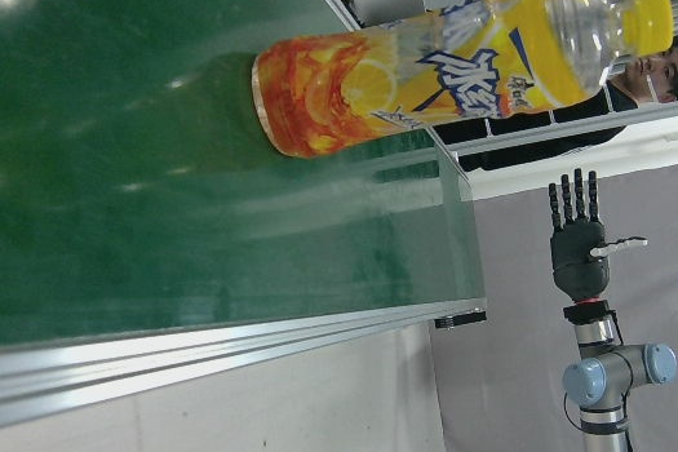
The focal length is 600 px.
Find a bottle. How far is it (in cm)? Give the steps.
Pixel: (535, 47)
Endpoints: (452, 8), (475, 116)
Size in the image = √((475 − 452)² + (116 − 8)²) = 110 px
Actual size ≈ 5.4 cm
Depth = focal length × actual size / size in the image = 600 × 5.4 / 110 = 29.5 cm
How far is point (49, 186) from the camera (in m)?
0.171
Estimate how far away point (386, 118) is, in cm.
31.7
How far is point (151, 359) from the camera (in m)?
0.205
